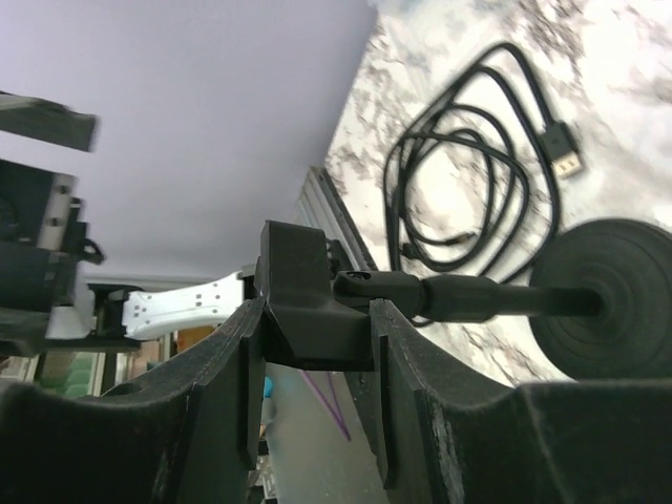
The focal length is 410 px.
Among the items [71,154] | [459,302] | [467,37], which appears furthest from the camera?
[71,154]

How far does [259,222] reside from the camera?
32.30 inches

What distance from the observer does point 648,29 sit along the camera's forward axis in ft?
0.842

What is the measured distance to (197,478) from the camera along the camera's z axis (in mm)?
67

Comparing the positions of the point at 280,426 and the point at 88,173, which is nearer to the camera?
the point at 88,173

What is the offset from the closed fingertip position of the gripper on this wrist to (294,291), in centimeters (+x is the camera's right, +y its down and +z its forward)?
(-1.0, -0.6, 0.0)

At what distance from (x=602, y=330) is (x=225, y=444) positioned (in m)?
0.251

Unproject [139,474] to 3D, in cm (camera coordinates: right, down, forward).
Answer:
(-2.6, 2.9, 5.3)

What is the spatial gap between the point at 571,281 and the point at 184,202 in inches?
25.68

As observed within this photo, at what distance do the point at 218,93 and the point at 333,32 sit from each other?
198 mm

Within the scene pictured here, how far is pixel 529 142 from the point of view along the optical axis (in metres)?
0.324

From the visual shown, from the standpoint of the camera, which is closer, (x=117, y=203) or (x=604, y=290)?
(x=604, y=290)

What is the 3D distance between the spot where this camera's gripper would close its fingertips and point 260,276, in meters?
0.033

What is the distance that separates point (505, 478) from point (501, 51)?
406mm

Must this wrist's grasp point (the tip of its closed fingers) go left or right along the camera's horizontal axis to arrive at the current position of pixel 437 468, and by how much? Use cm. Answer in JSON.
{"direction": "right", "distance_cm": 2.0}

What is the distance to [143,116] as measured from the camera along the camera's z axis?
0.627 m

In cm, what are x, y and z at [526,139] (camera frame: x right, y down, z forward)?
(15.3, -9.4, 33.3)

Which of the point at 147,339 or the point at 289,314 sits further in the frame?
the point at 147,339

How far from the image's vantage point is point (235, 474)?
0.087 m

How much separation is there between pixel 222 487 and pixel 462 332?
0.336m

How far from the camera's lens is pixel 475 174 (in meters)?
0.384

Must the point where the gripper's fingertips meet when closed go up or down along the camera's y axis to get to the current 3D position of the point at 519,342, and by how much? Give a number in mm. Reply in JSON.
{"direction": "down", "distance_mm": 51}

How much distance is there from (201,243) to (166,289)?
0.408 ft

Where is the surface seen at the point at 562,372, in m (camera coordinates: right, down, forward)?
(0.153, 0.081, 0.280)

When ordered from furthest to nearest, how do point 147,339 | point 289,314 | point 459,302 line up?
point 147,339 → point 459,302 → point 289,314

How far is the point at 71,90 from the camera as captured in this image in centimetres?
57.7

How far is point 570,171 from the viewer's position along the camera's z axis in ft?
0.948
